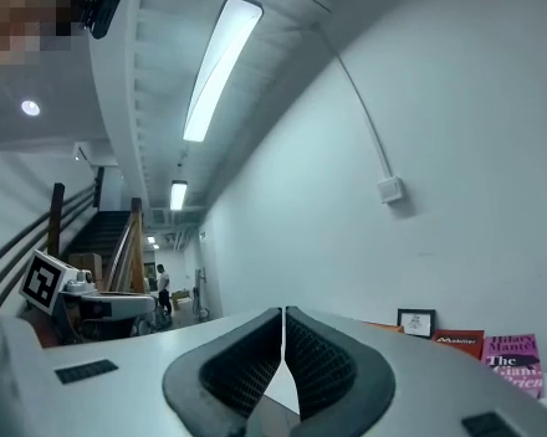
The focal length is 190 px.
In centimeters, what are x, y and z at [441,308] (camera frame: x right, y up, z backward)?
(59.5, -32.4, -49.0)

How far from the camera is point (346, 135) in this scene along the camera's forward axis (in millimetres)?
851

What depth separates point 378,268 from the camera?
0.732 metres

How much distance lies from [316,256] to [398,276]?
0.489m

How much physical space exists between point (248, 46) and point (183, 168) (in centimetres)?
199.9

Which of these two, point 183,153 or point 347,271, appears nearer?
point 347,271

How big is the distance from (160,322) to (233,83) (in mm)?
4157

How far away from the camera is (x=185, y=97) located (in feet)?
4.704

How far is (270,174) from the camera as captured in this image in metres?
1.496

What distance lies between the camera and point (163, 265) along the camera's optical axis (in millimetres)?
4466

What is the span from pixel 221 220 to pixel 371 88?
2.473 meters

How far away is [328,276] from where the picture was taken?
3.238ft

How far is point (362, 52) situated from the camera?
27.60 inches

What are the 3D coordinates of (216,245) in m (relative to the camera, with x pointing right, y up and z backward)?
(-0.945, -0.446, -3.072)

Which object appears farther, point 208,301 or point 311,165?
point 208,301

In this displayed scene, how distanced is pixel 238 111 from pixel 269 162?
721mm

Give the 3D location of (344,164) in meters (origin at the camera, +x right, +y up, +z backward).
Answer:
(0.351, 0.267, -0.871)

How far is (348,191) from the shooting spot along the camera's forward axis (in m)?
0.861

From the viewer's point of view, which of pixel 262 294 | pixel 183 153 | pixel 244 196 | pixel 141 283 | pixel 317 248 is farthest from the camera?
pixel 141 283

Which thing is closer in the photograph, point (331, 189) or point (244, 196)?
point (331, 189)

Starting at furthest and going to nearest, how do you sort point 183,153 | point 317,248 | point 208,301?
1. point 208,301
2. point 183,153
3. point 317,248

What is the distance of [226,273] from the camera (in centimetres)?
266.8

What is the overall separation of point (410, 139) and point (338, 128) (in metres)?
0.390
